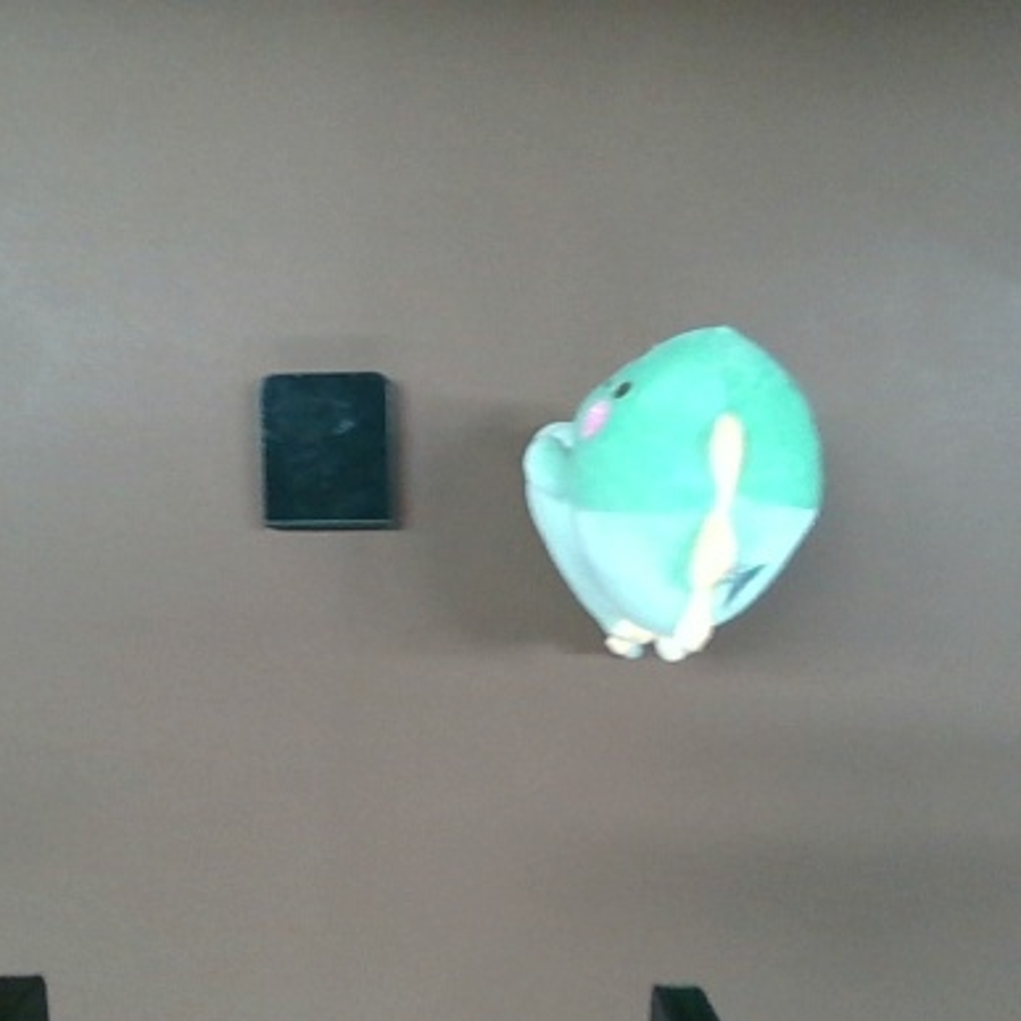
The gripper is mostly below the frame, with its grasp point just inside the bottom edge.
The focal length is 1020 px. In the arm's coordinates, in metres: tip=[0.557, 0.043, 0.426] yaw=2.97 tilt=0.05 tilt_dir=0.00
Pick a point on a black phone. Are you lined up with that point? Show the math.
Black phone: pixel (328, 433)
Spot straight below the gripper: (440, 646)
Offset right in the image ≈ -0.061 m
Offset up in the image ≈ 0.121 m
Image right, in the arm's axes = (cos(yaw), sin(yaw)) = (cos(2.97), sin(2.97)) = (-0.985, 0.171)
Image up, in the arm's axes = (-sin(yaw), cos(yaw)) = (-0.171, -0.985)
Move = offset right × image right + offset up × image up = -0.061 × (-0.985, 0.171) + 0.121 × (-0.171, -0.985) = (0.039, -0.130) m
Target = tip + move = (0.557, 0.043) + (0.039, -0.130) = (0.596, -0.087) m
Length of the move = √(0.039² + (-0.130)²) = 0.136 m
Lined up (within 0.02 m)? 0.136 ≥ 0.02, so no
